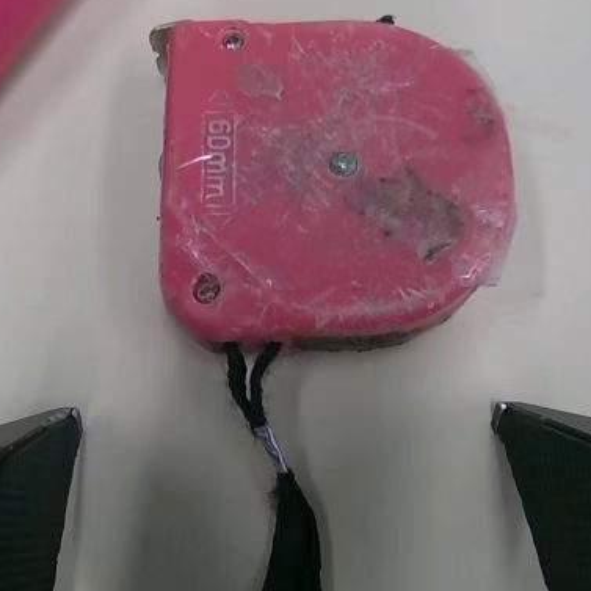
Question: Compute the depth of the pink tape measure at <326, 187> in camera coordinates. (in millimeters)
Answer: 91 mm or so.

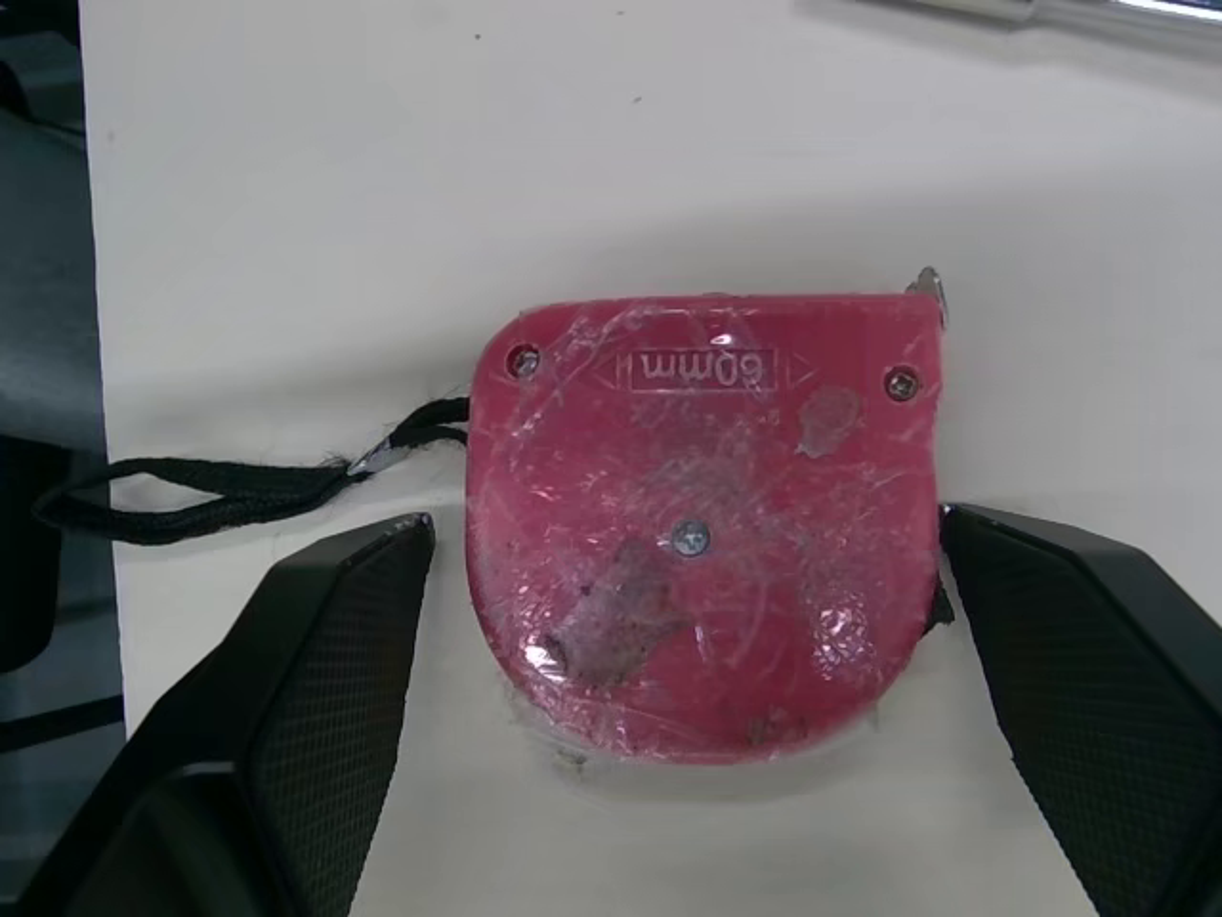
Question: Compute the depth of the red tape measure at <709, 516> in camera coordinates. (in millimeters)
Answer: 86 mm or so.

